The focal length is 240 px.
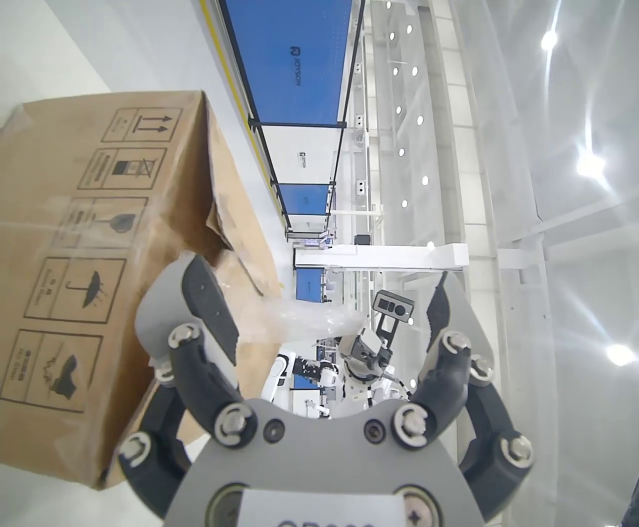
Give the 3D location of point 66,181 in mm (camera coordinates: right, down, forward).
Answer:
(-155, -49, 131)

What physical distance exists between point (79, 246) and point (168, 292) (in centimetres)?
8.2

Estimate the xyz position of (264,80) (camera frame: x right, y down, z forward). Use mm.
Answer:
(-594, -1781, 2240)

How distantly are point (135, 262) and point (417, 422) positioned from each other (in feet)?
0.449

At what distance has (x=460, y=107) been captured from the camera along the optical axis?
26.080 feet

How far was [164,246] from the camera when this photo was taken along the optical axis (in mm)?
131

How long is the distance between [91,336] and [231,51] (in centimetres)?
275.8

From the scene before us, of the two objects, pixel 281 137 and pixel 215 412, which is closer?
pixel 215 412

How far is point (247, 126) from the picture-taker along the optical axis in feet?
8.777

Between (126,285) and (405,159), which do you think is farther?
(405,159)

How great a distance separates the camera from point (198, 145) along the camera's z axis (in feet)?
0.520

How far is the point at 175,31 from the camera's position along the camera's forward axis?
123.6 cm

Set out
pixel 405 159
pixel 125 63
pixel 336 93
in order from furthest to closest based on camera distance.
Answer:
pixel 405 159 → pixel 336 93 → pixel 125 63

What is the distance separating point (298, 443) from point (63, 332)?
0.394ft

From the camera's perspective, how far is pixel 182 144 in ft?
0.475

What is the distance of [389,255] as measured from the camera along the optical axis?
823.0 cm

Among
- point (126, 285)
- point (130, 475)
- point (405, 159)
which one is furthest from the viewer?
point (405, 159)

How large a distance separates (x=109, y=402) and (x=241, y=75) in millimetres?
2862

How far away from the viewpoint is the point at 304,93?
7.841ft

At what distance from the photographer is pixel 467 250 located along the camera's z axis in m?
7.705

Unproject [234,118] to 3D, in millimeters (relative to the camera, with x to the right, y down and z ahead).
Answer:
(-889, -1430, 2284)

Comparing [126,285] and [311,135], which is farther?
[311,135]

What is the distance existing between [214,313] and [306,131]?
129.75 inches
